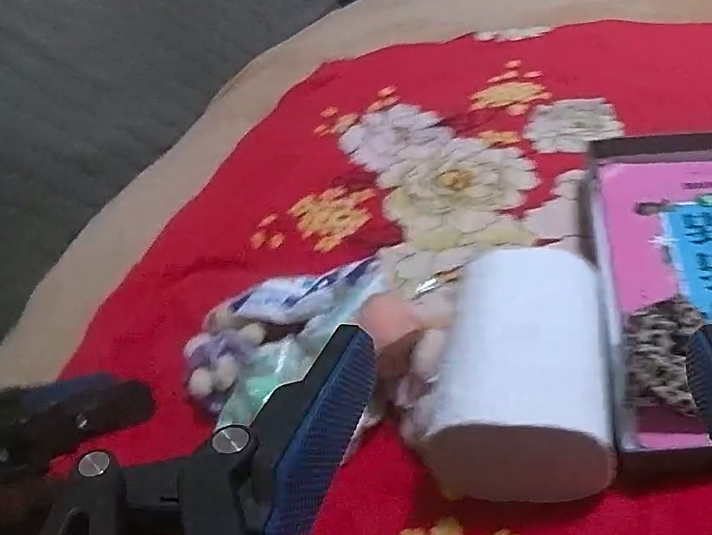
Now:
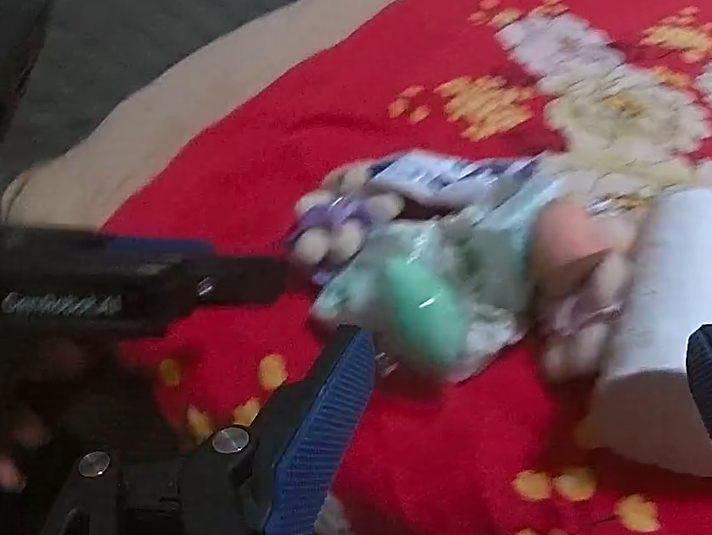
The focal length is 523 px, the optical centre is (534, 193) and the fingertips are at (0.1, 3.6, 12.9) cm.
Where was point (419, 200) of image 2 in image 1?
[277, 321]
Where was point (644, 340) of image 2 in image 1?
[444, 402]
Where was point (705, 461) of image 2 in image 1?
[558, 489]
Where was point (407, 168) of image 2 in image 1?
[262, 296]
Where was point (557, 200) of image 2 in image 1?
[376, 294]
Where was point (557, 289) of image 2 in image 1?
[390, 372]
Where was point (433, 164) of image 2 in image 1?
[287, 285]
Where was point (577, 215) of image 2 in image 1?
[391, 303]
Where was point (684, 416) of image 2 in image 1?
[516, 455]
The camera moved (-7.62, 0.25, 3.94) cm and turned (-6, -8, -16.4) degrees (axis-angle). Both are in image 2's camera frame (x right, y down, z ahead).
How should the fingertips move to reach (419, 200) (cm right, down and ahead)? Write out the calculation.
Match in image 1: (277, 321)
Lens distortion: too large to triangulate
Estimated depth ≈ 33.4 cm
Right of the camera ≈ -7.5 cm
Down from the camera ≈ 0.4 cm
Offset = (right, down, depth) − fingertips = (-7.5, 0.4, 33.4) − (0.1, 3.6, 12.9) = (-7.6, -3.2, 20.5) cm
Between the fingers? no
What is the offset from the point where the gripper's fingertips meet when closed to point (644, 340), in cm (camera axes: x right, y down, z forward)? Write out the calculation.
Match in image 1: (444, 402)
Lens distortion: too large to triangulate
Estimated depth ≈ 20.0 cm
Right of the camera ≈ 4.4 cm
Down from the camera ≈ 5.9 cm
Offset = (right, down, depth) − fingertips = (4.4, 5.9, 20.0) − (0.1, 3.6, 12.9) = (4.3, 2.3, 7.1) cm
Between the fingers? no
